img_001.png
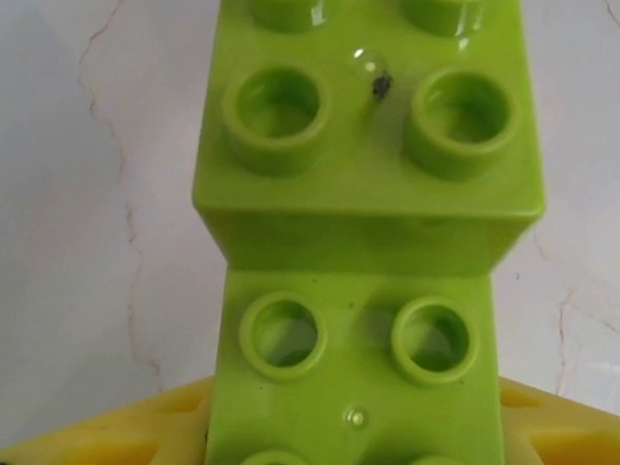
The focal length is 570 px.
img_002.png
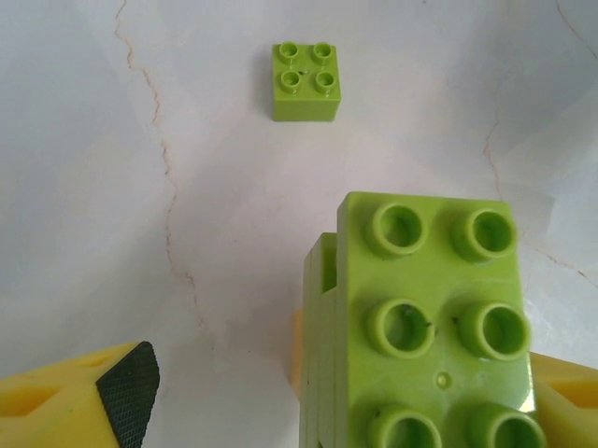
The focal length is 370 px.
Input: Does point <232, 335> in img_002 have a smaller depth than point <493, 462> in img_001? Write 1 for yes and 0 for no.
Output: 0
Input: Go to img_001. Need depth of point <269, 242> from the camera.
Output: ~7 cm
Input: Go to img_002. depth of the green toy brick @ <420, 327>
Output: ~6 cm
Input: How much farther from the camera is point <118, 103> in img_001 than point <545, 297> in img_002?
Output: 8 cm
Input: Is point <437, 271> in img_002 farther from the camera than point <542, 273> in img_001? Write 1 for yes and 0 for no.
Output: 0
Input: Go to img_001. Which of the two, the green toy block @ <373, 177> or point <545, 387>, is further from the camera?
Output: point <545, 387>
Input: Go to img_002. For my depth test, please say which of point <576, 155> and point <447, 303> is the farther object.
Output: point <576, 155>
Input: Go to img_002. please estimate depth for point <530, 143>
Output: ~20 cm
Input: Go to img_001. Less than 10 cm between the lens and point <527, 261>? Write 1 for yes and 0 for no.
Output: 0
